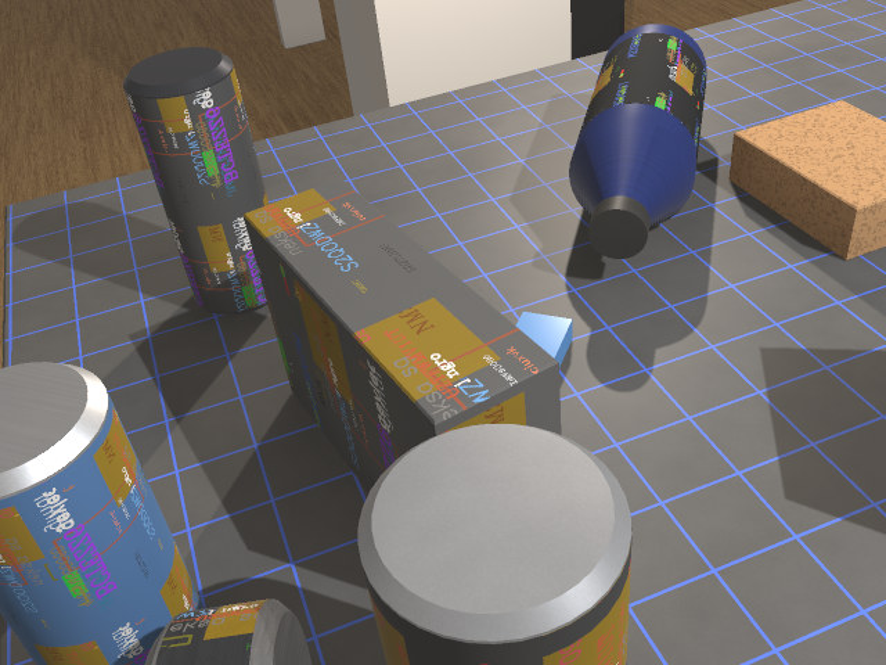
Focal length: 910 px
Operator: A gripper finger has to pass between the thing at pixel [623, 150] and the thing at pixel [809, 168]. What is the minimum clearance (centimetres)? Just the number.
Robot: 1.9
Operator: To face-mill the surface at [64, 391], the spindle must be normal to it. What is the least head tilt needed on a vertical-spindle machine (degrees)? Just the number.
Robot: 0
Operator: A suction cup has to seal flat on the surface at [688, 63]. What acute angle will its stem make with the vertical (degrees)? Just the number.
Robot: 44
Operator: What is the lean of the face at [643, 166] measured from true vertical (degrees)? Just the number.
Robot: 53
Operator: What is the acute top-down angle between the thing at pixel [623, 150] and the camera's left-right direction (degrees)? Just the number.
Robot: 75
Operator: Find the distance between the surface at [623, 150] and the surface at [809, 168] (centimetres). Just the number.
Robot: 10.7
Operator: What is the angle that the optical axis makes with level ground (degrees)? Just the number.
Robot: 38
